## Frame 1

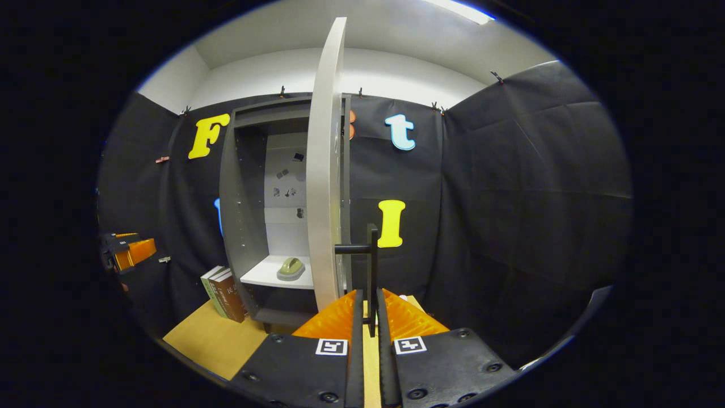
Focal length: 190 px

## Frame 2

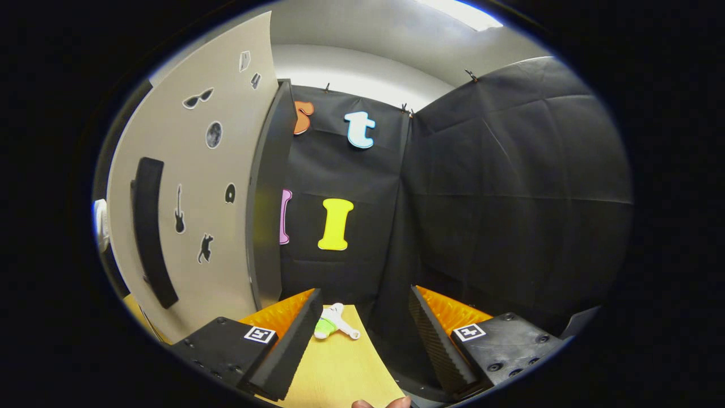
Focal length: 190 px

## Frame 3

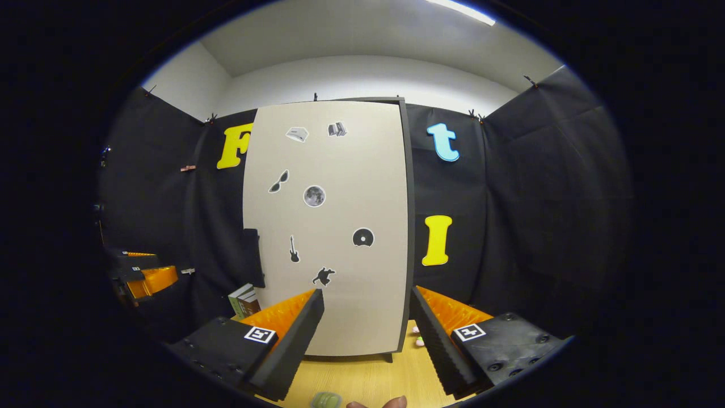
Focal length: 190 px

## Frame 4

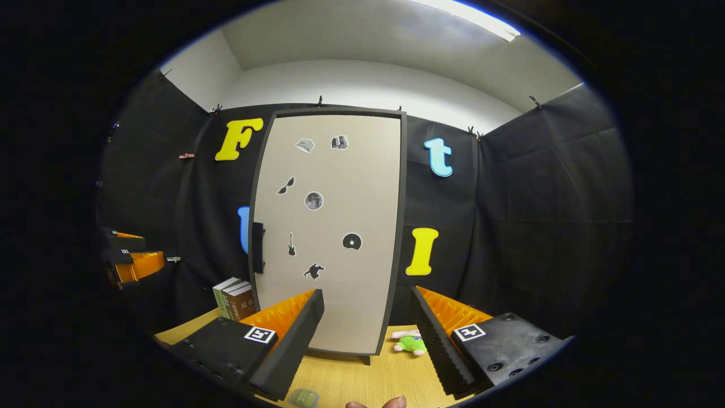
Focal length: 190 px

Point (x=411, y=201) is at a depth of 102.3 centimeters.
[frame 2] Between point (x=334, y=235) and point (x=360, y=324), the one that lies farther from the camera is point (x=334, y=235).
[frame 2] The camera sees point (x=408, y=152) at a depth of 106.6 centimeters.
